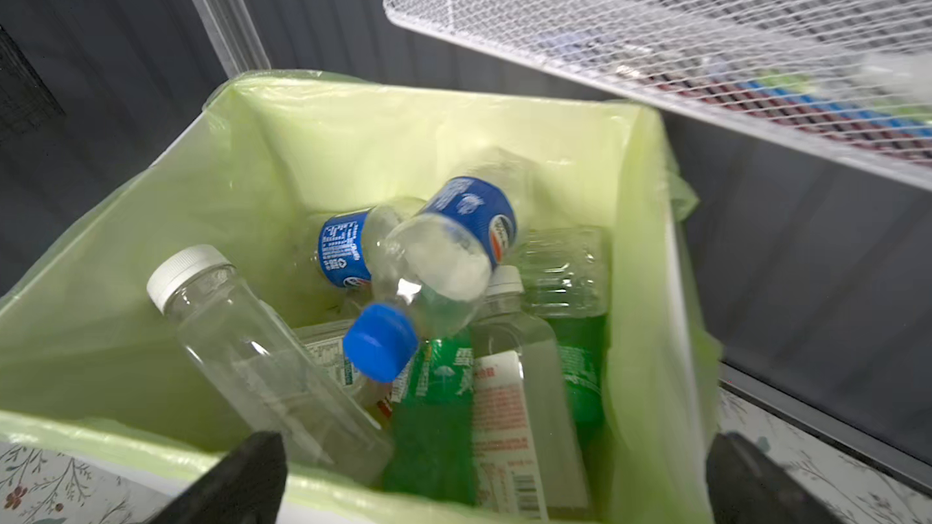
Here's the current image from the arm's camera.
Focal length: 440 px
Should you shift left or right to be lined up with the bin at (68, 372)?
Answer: Left.
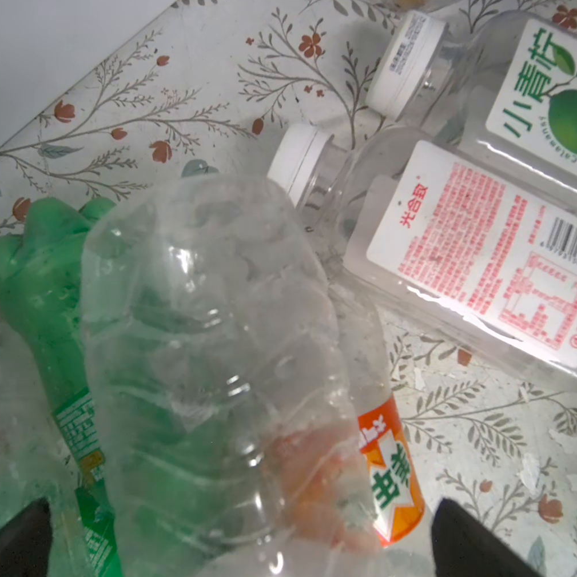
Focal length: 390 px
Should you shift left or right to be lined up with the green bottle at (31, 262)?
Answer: Left.
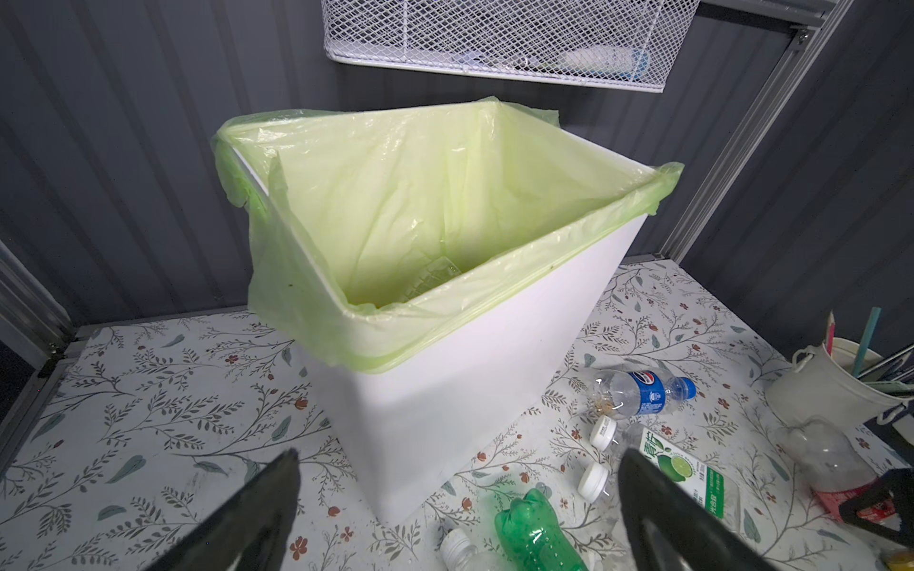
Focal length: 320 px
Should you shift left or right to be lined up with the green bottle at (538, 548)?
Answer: Right.
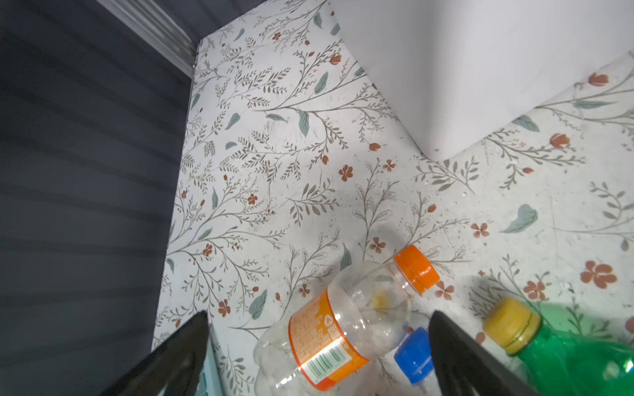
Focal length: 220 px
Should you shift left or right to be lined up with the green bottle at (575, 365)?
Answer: Right.
